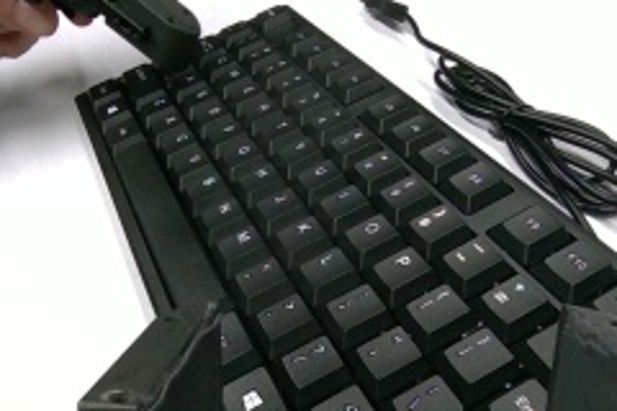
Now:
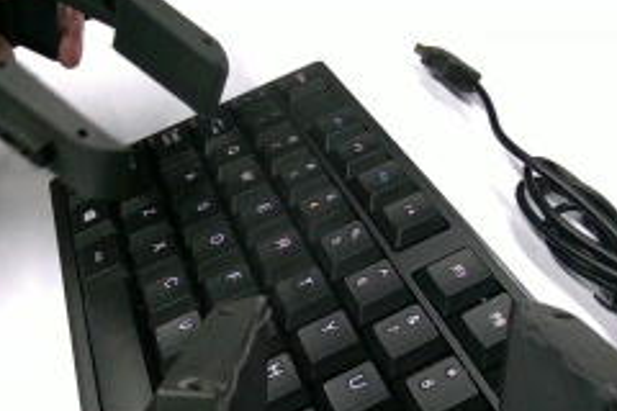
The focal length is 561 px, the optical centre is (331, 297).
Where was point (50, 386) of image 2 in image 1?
[89, 224]
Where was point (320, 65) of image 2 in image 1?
[285, 6]
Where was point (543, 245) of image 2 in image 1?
[453, 107]
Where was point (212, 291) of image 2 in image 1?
[213, 139]
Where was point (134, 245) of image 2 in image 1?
[151, 122]
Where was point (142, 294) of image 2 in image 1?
[159, 149]
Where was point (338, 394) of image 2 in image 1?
[307, 178]
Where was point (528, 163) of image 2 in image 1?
[442, 53]
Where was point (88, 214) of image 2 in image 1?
[111, 109]
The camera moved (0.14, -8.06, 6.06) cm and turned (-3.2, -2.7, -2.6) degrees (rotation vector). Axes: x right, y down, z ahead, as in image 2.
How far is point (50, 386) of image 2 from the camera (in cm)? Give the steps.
Same point in image 1: (89, 224)
Lens distortion: small
Corrected for the turn = (89, 224) rotated by (3.2, 2.7, 2.6) degrees = (122, 183)
Parallax in y = 183 − 386 = -203 px
Pixels from centre = 183 − 297 = -114 px
Depth = (focal length × move down − pixels from centre × move ahead) ÷ parallax = (561 × (-8.06) − (-114) × 6.06) ÷ (-203) = (-4521.66 − (-690.84)) ÷ (-203) = -3830.82 ÷ (-203) = 18.9 cm
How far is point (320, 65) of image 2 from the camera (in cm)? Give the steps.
Same point in image 1: (285, 6)
Lens distortion: small
Corrected for the turn = (285, 6) rotated by (3.2, 2.7, 2.6) degrees = (325, -36)
Parallax in y = -36 − 65 = -101 px
Pixels from centre = -36 − 297 = -333 px
Depth = (focal length × move down − pixels from centre × move ahead) ÷ parallax = (561 × (-8.06) − (-333) × 6.06) ÷ (-101) = (-4521.66 − (-2017.98)) ÷ (-101) = -2503.68 ÷ (-101) = 24.8 cm
